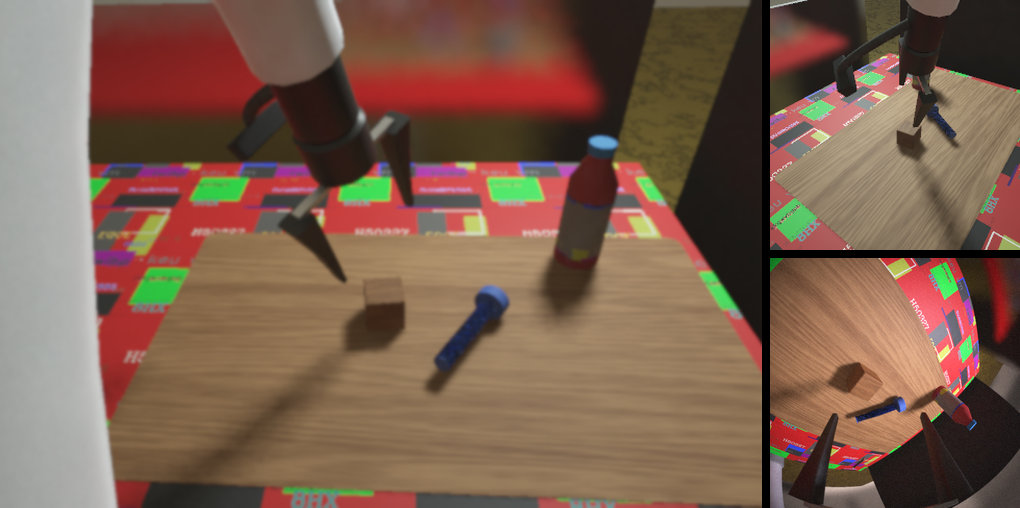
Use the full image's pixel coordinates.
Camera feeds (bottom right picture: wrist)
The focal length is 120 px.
Q1. From where the camera stands, is the bolt at [888, 408] or the block at [863, 382] closer?
A1. The block.

Q2. What is the distance between the camera and the spot at pixel [780, 392]? Roughly is fine.
A2. 0.16 m.

Q3. How much farther away does the pen at [859, 463] sit than the bottle at [953, 407]? Roughly is fine.
A3. 0.13 m.

